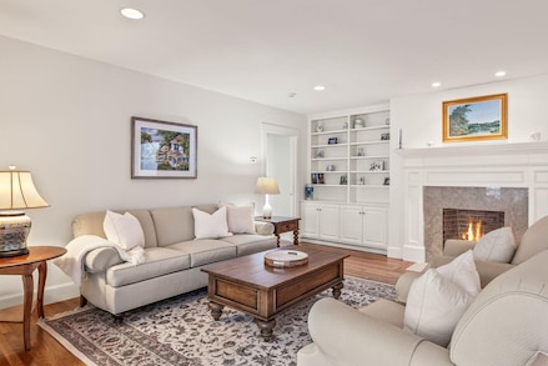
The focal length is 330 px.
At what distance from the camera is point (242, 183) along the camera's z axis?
17.4ft

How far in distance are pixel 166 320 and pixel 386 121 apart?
4.55 m

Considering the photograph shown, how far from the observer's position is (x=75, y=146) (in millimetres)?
3681

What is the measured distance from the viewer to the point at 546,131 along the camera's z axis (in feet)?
12.1

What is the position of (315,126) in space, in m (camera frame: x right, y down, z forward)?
(0.86, -1.12, 6.51)

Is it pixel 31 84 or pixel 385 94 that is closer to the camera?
pixel 31 84

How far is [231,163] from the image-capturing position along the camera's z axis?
16.9 feet

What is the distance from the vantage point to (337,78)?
4060 millimetres

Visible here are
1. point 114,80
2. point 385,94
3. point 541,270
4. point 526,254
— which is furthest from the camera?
point 385,94

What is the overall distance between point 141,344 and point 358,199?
4391 millimetres

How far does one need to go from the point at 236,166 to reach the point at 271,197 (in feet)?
5.25

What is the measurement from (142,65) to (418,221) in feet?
13.7

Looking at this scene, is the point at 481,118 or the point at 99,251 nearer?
the point at 99,251

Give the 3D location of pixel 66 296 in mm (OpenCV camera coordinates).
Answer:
(-2106, 1179, 3603)

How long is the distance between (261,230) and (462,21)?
3282mm

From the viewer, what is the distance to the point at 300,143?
249 inches

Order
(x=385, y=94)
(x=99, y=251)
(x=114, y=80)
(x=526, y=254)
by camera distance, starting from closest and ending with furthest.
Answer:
(x=526, y=254), (x=99, y=251), (x=114, y=80), (x=385, y=94)

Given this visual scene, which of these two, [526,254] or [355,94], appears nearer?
[526,254]

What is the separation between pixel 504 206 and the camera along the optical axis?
3971 millimetres

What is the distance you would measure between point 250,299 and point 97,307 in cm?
167

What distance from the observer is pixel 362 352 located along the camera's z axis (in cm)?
122

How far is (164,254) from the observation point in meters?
3.33

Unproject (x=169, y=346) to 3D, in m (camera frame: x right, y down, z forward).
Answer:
(-0.76, 1.21, 2.49)
